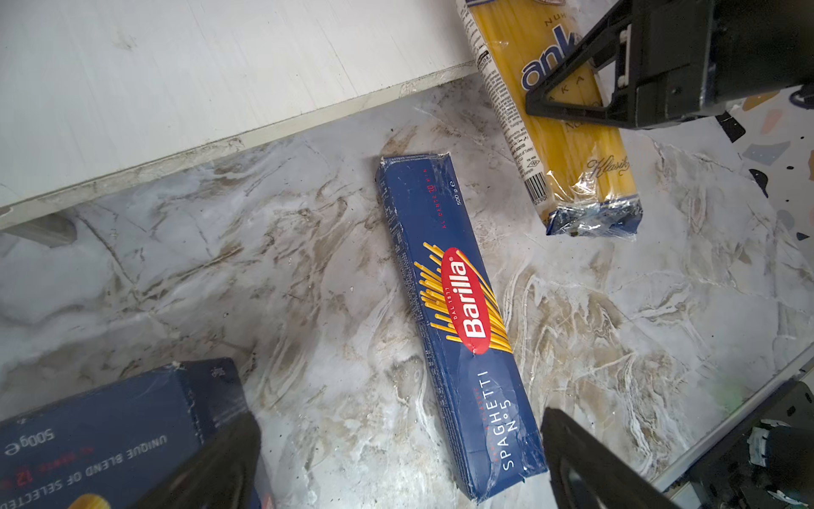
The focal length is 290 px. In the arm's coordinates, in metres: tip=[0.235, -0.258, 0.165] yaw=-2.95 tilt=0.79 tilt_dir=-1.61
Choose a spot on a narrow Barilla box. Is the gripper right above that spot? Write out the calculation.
Narrow Barilla box: at (458, 317)
Going straight down, the gripper lands at: (361, 385)
Offset right in the image: about 0.073 m
Offset up in the image: about 0.049 m
Image right, in the arm's axes = (cos(yaw), sin(yaw)) = (cos(-2.95), sin(-2.95)) = (-0.982, -0.190)
Image up, in the arm's axes = (-sin(yaw), cos(yaw)) = (0.190, -0.982)
Move = offset right * image right + offset up * image up = 0.073 * (-0.982, -0.190) + 0.049 * (0.190, -0.982) = (-0.062, -0.062) m
Target = tip + move = (0.235, -0.258) + (-0.062, -0.062) = (0.173, -0.320) m
Distance to move = sqrt((-0.062)^2 + (-0.062)^2) = 0.088 m
Lined up (within 0.02 m)? 0.088 >= 0.02, so no
